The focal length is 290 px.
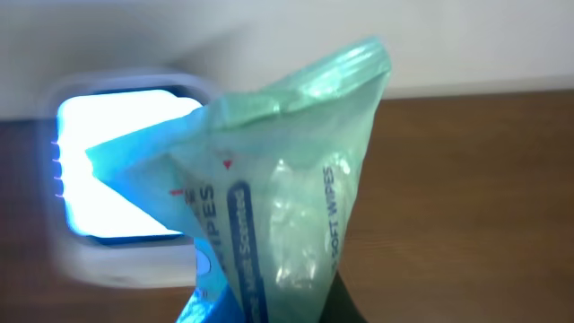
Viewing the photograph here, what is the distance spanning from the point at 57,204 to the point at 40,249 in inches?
1.45

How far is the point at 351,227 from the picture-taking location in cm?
22.3

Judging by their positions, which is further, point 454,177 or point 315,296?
point 454,177

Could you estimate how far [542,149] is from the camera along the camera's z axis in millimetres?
237

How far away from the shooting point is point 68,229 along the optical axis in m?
0.233

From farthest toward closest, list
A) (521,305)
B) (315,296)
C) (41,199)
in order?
(41,199)
(521,305)
(315,296)

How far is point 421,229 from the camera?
0.220 meters

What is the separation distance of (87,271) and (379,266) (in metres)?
0.220

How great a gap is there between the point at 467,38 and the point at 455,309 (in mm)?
195

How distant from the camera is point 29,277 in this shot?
22.1 cm

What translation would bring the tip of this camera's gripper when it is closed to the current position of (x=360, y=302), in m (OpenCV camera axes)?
(0.054, 0.065, 0.109)

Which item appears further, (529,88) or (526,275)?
(529,88)

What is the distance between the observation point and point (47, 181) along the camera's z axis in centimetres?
24.8

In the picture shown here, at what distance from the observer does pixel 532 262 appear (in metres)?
0.207

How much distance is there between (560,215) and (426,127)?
0.380 ft

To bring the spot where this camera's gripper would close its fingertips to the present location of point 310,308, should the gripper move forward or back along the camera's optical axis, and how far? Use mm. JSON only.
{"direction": "back", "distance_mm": 35}

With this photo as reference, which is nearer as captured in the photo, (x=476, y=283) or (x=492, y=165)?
(x=476, y=283)

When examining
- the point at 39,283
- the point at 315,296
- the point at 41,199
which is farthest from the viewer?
the point at 41,199

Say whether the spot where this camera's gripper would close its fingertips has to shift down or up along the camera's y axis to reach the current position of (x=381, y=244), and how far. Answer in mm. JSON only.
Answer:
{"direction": "down", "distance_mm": 28}

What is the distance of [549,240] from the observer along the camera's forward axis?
0.212m

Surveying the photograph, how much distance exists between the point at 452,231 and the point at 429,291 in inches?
1.87

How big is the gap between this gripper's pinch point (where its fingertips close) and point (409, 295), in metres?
0.153

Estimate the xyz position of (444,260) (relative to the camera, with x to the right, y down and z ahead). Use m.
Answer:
(0.117, 0.073, 0.211)

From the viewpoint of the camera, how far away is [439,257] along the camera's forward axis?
0.211m

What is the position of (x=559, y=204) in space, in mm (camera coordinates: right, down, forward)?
(211, 34, 221)

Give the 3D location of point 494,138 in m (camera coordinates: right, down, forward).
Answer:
(0.177, -0.018, 0.243)

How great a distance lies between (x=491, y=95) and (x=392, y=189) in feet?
0.427
